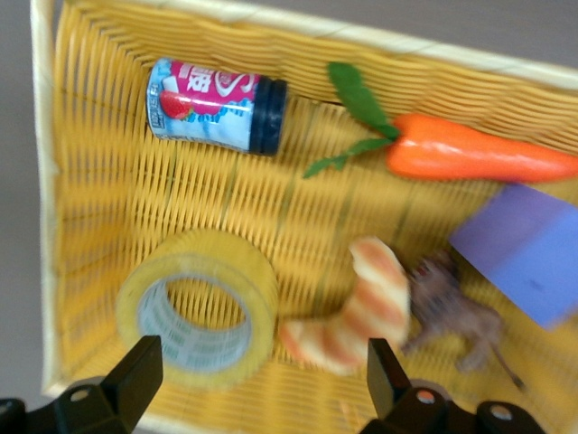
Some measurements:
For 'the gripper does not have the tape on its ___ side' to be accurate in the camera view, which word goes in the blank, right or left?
right
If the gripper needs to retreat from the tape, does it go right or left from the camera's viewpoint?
right
